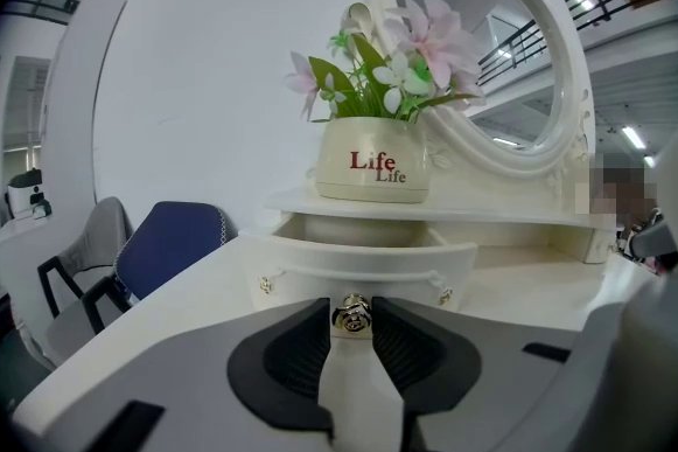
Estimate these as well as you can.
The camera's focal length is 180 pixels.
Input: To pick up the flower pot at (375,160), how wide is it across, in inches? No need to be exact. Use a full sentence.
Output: The breadth of the flower pot at (375,160) is about 3 inches.
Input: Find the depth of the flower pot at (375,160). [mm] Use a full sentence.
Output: From where the picture was taken, the flower pot at (375,160) is about 146 millimetres away.
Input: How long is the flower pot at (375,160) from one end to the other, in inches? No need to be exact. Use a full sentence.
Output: In real life, the flower pot at (375,160) is about 4 inches long.
